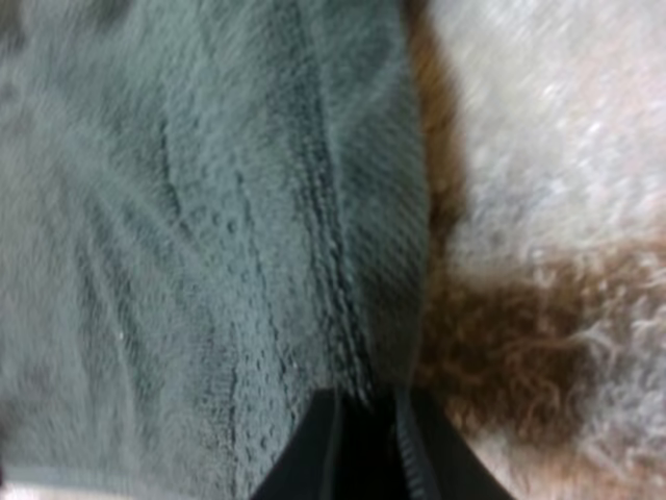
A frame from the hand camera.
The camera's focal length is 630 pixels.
Query: Find the distance between pixel (430, 336) and the camera. Use centimetres. Tell me briefly.
Result: Somewhere near 12.4 centimetres.
Query: How much distance separates the camera from pixel (506, 28)? Use centimetres. Tell me briefly.
Result: 11.3 centimetres, roughly.
Query: How long would a straight line from pixel (411, 219) to pixel (587, 261) be? Use centimetres. Tell me briefly.
Result: About 3.2 centimetres, straight-line.
Query: How far do you reckon pixel (391, 232) is from pixel (430, 336)? Use centimetres. Tell me briefly.
Result: Best guess: 2.3 centimetres.
Query: Depth reading at pixel (391, 232)? Use centimetres. Tell me briefly.
Result: About 11.6 centimetres.
Query: Please tell me the depth of pixel (411, 219) as seen from the camera. Use centimetres. Answer in a sentence.
Result: I'd say 11.6 centimetres.
Query: depth of pixel (641, 265)
Use centimetres. Answer in a sentence.
Result: Its depth is about 10.7 centimetres.
Query: What's the camera's distance to pixel (462, 79)? Use centimetres. Tell me briefly.
Result: 11.9 centimetres from the camera.
